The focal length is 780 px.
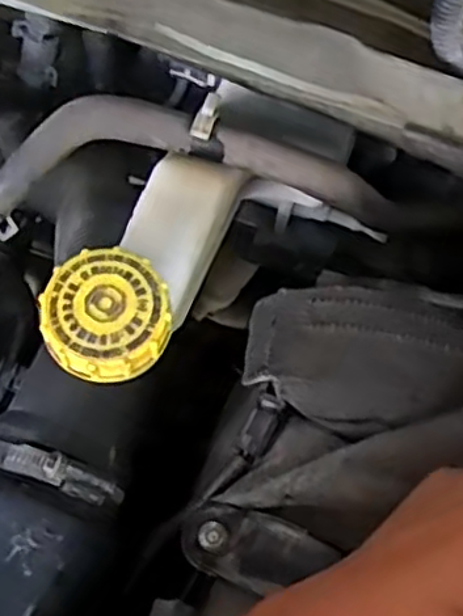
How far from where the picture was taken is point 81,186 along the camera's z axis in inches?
18.82

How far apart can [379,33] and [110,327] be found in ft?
0.78

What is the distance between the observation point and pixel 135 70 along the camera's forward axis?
1.900 feet

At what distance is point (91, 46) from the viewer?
535 mm

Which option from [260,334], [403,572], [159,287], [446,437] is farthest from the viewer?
[260,334]

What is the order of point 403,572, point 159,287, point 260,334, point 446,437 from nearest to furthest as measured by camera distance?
point 403,572
point 159,287
point 446,437
point 260,334

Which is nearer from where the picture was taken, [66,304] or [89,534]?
[66,304]

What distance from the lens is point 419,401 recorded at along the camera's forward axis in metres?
0.36

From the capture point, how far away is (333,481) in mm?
341

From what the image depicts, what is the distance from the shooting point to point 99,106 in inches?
13.78

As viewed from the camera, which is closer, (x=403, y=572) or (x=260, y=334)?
(x=403, y=572)

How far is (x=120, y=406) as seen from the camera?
38.9cm

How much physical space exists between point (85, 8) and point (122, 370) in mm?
145

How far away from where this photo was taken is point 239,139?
13.59 inches

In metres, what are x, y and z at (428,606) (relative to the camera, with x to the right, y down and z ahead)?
(0.068, 0.103, 0.269)

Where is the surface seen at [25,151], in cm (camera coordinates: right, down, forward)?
(-9.7, -7.4, 36.7)

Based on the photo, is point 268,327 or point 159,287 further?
point 268,327

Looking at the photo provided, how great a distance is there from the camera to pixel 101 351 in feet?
0.98

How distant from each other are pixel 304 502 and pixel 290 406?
0.05 m

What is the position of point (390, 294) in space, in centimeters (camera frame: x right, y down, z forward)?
(7.6, -0.6, 38.4)

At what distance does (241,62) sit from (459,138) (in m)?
0.09

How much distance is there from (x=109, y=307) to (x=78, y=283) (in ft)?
0.05

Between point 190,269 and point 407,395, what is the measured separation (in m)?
0.11
